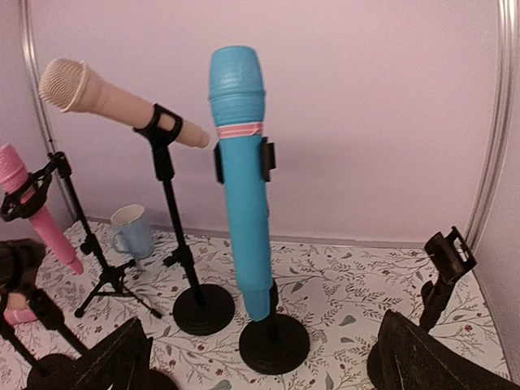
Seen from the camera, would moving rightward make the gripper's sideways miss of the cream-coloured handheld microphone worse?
yes
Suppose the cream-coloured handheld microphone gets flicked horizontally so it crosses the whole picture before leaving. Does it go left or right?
right
